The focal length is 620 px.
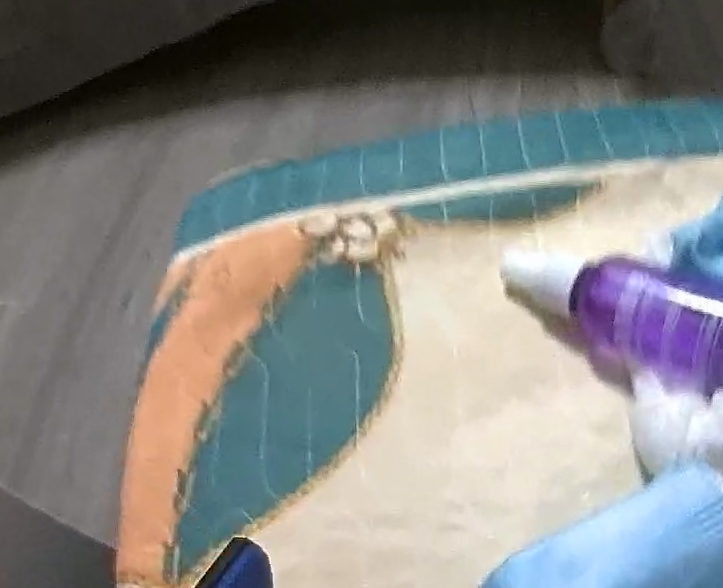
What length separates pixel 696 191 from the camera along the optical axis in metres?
0.242

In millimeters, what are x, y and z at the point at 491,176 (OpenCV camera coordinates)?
(57, -54, 272)

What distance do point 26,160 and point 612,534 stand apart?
1127 millimetres

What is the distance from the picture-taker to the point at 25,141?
103.2cm

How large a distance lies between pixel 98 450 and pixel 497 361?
0.476 metres

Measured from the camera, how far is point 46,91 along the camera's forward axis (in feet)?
3.208

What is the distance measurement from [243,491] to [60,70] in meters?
0.989

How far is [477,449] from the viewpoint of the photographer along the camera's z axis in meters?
0.206

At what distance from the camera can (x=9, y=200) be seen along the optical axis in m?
0.917

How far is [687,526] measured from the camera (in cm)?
13.2

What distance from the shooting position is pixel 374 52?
844mm

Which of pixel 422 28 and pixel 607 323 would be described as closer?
pixel 607 323

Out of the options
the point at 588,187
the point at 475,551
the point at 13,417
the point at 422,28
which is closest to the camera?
the point at 475,551

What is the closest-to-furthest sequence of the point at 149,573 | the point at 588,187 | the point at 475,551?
the point at 475,551 → the point at 149,573 → the point at 588,187

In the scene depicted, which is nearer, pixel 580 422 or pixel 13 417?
pixel 580 422

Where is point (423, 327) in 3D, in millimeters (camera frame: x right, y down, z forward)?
(24, 13, 241)

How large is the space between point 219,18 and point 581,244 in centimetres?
75.8

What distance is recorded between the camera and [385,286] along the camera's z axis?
256 millimetres

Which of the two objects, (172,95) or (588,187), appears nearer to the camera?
(588,187)

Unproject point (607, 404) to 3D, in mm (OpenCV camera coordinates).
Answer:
(86, 39, 202)

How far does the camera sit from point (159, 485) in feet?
0.748

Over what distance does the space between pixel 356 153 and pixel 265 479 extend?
16.3 cm

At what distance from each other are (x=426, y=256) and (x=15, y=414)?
1.920 feet
